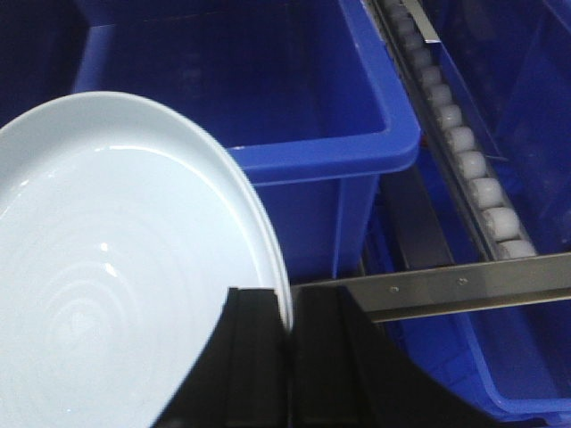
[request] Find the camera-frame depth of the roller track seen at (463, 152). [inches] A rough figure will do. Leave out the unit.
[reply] 18
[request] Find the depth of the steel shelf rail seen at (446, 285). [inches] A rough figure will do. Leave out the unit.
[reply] 15
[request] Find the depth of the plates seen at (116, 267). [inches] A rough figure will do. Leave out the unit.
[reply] 6
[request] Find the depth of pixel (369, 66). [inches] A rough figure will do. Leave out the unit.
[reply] 11
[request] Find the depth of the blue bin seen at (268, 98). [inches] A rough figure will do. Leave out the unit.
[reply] 21
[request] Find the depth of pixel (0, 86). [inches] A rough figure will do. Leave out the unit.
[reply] 17
